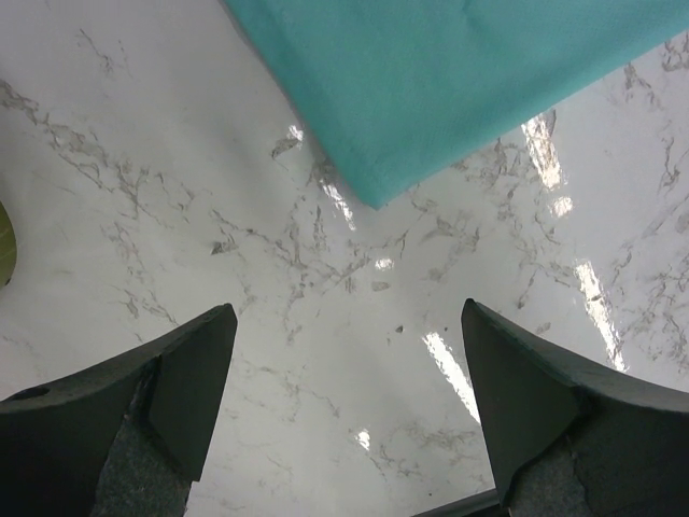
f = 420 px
### Which is the far one, the surface at x=168, y=382 or the surface at x=329, y=445?
The surface at x=329, y=445

### What is the depth value of the surface at x=577, y=295 (cm)?
24.3 cm

### Figure out whether the surface at x=589, y=168 or the surface at x=604, y=345 is nearer the camera.
The surface at x=589, y=168

### Determine the distance from the surface at x=168, y=382 to the surface at x=604, y=345. Measure in cm.
26.1 cm

